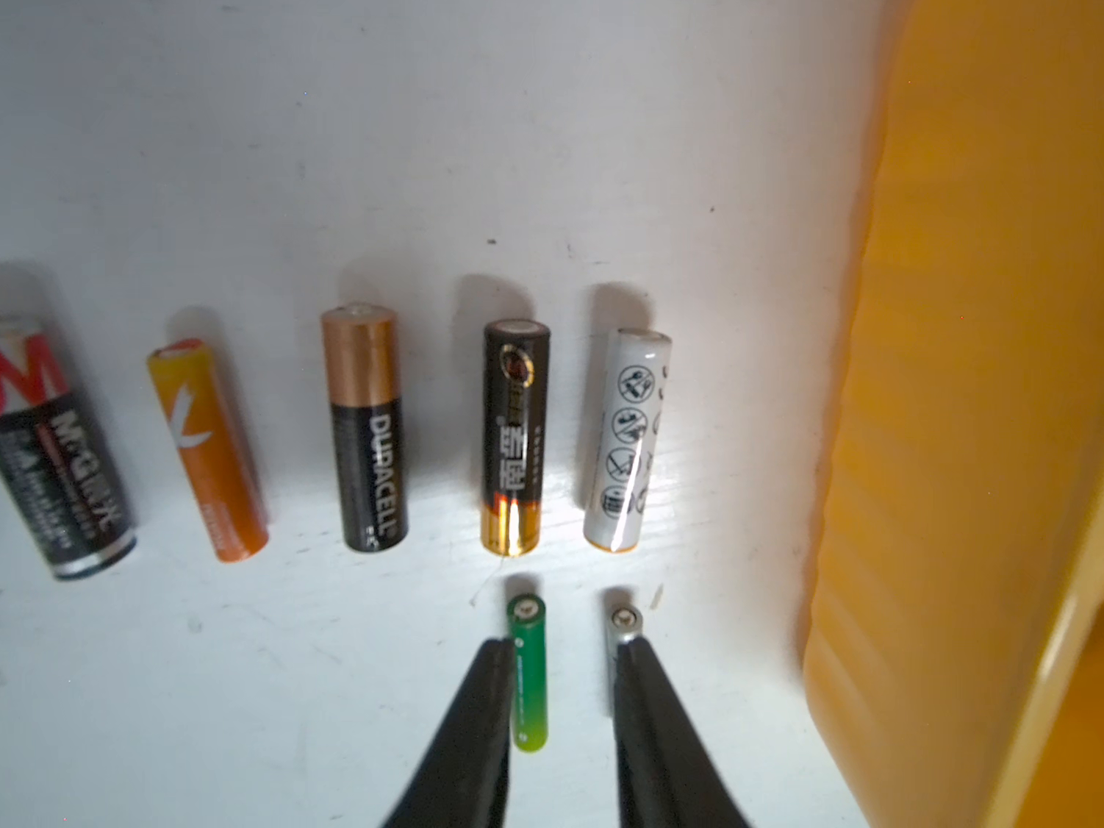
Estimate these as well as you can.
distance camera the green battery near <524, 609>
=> I'd say 0.126 m.
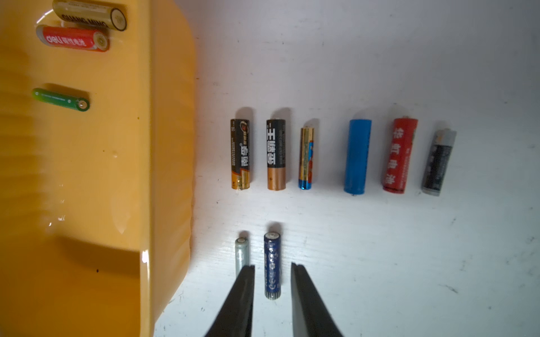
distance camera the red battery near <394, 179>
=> I'd say 0.127 m.
